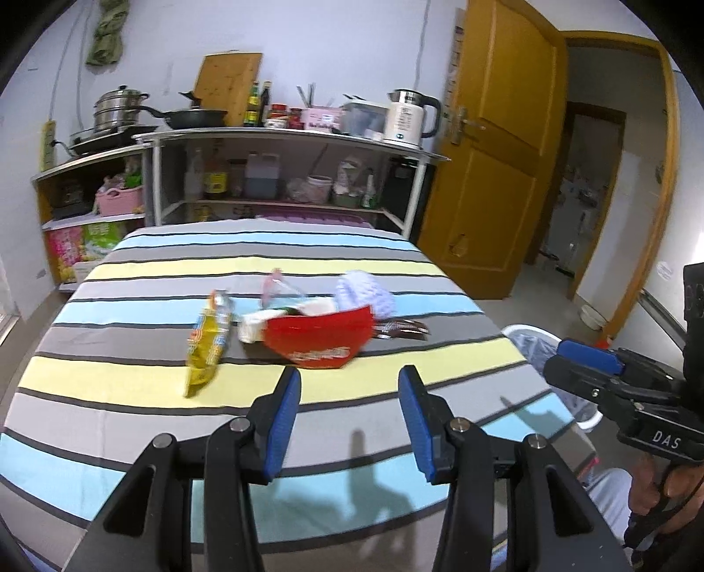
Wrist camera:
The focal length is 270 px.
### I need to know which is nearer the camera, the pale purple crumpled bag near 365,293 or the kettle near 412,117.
The pale purple crumpled bag is closer to the camera.

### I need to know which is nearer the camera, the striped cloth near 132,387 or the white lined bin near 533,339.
The striped cloth is closer to the camera.

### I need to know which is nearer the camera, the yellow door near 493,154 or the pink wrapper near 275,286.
The pink wrapper is closer to the camera.

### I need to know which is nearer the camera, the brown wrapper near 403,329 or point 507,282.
The brown wrapper near 403,329 is closer to the camera.

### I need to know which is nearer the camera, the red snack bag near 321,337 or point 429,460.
Point 429,460 is closer to the camera.

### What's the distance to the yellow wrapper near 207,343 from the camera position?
The yellow wrapper near 207,343 sits about 20.0 centimetres away.

